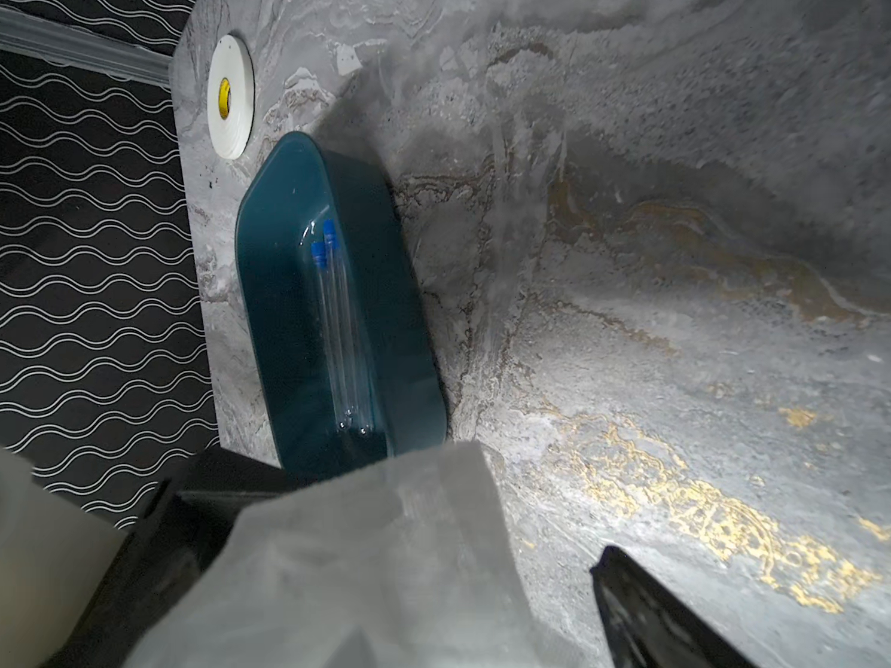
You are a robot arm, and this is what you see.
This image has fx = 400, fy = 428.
After going 62 centimetres forward, am I still short of the teal tray at (253, 253)? Return a boolean.
Answer:
False
With respect to the gripper, is the teal tray at (253, 253) located on the left or on the right?
Answer:
Left.
